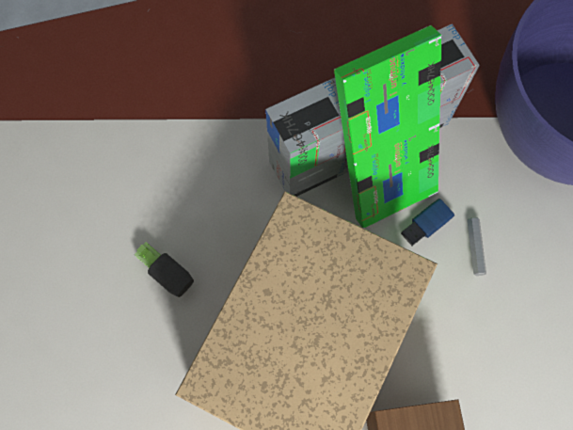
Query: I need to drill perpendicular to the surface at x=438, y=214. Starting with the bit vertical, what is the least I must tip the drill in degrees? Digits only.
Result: 0
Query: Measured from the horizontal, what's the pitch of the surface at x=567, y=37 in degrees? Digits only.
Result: 69
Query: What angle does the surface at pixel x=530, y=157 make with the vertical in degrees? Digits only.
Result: 13
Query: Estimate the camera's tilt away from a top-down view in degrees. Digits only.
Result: 19
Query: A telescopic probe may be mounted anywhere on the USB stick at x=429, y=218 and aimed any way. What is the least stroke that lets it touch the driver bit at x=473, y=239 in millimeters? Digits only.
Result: 9
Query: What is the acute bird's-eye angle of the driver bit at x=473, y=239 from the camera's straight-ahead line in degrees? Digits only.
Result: 2
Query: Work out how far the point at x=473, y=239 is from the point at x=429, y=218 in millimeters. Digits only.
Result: 33
